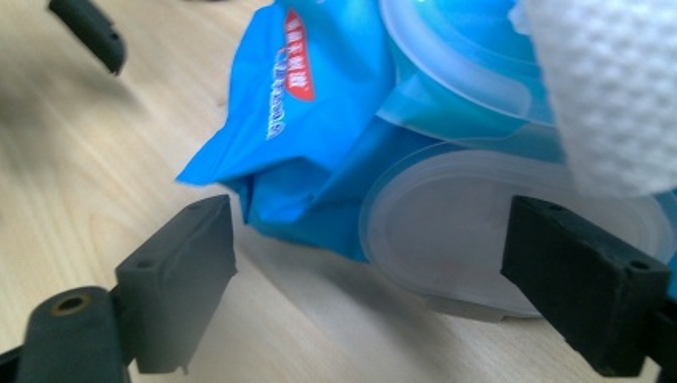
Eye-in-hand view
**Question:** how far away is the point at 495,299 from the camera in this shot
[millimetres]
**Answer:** 123 mm.

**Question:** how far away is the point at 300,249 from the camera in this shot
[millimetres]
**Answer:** 142 mm.

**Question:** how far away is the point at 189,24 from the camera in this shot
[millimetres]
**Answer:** 226 mm.

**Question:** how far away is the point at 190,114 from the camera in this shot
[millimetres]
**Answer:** 184 mm.

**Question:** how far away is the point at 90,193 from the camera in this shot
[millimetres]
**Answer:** 157 mm.

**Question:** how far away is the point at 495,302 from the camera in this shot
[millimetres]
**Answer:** 124 mm.

